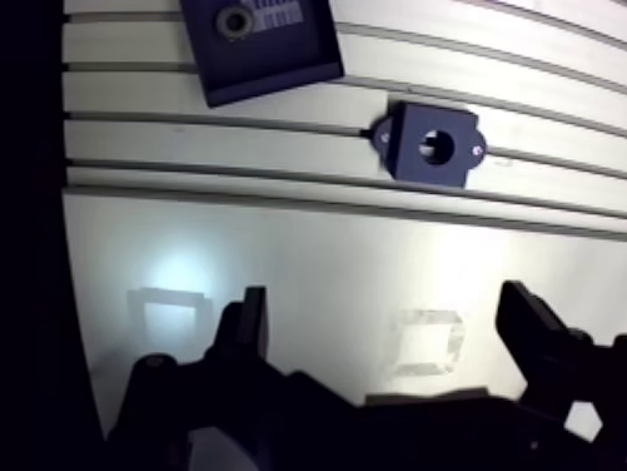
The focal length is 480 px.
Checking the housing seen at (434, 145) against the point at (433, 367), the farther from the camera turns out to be the point at (433, 367).
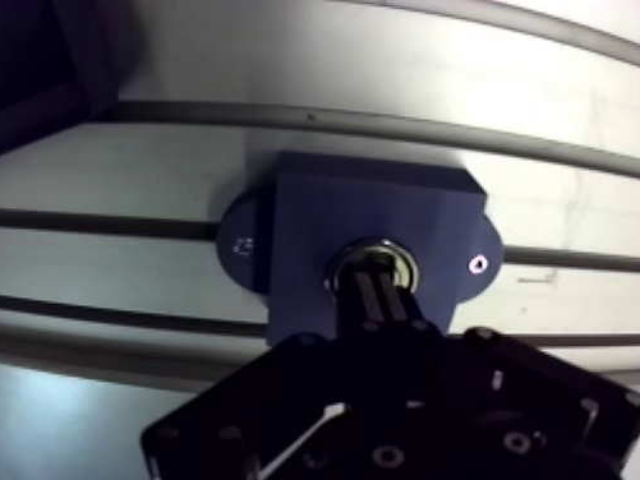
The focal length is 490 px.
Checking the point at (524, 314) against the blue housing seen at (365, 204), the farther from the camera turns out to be the point at (524, 314).
